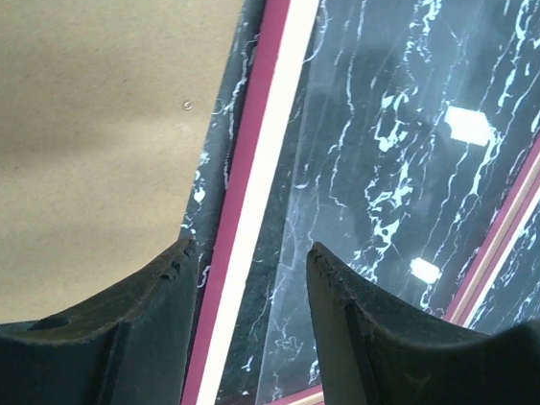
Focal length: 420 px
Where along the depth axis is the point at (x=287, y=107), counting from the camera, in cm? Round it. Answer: 20
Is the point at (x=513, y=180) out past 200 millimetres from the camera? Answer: Yes
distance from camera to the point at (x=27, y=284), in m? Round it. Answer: 0.19
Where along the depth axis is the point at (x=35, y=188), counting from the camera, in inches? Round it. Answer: 7
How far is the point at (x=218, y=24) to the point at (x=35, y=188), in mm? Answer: 105
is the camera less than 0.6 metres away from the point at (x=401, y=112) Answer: Yes
